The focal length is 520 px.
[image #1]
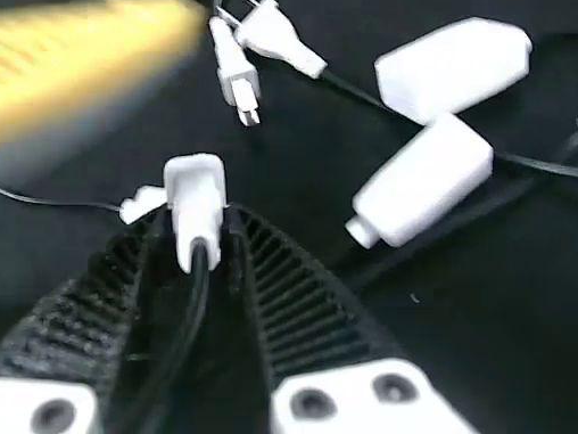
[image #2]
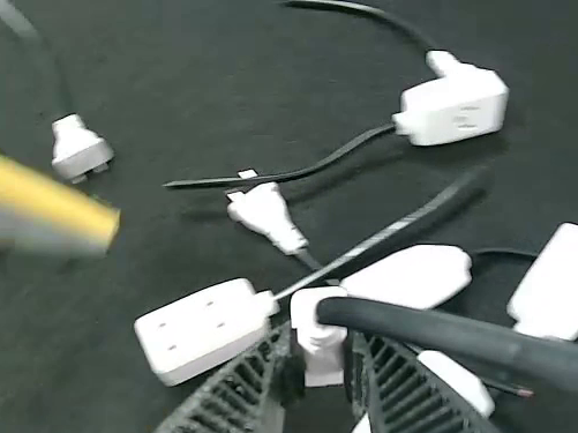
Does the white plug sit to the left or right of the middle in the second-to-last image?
Right
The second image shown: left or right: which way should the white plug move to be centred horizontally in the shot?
Right
